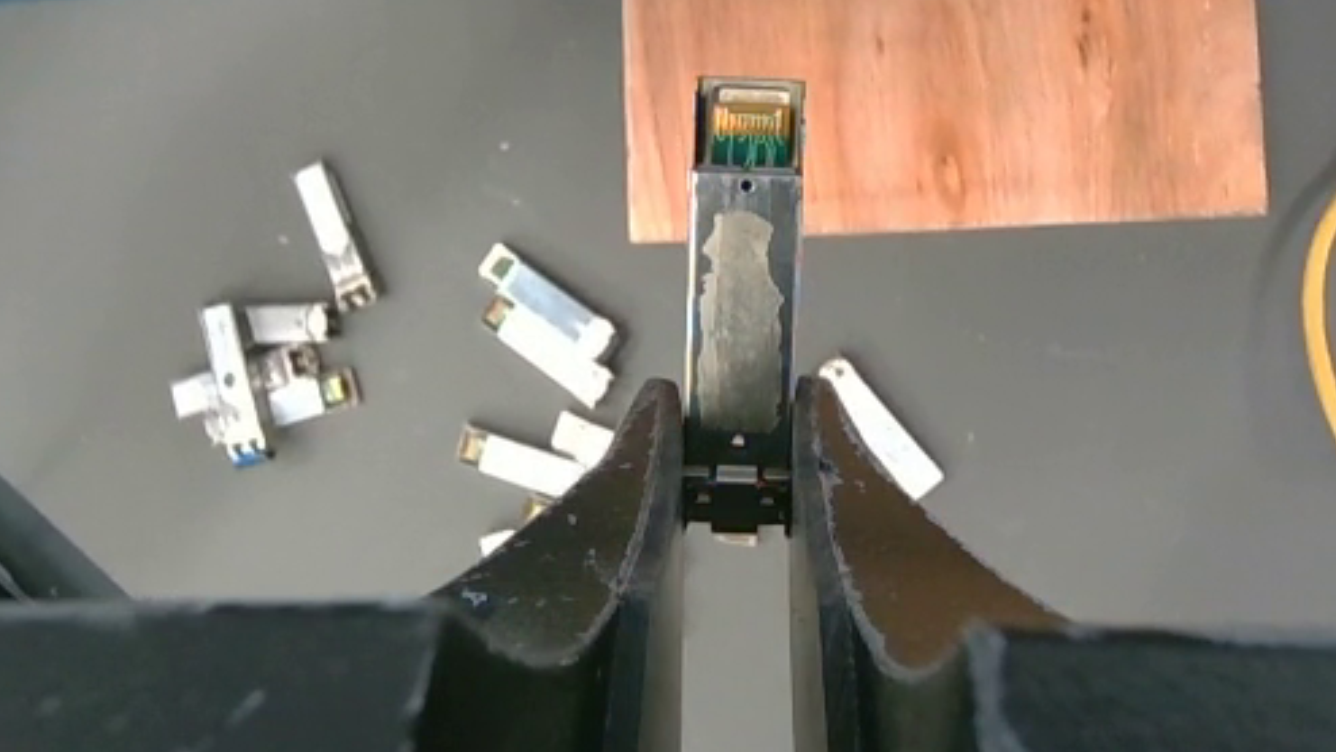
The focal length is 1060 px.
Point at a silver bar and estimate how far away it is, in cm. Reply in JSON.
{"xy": [331, 223], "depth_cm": 39.0}
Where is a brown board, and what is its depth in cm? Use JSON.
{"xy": [1004, 79], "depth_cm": 36.9}
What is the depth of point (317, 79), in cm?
39.9
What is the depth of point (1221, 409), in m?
0.370
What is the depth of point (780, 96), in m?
0.141
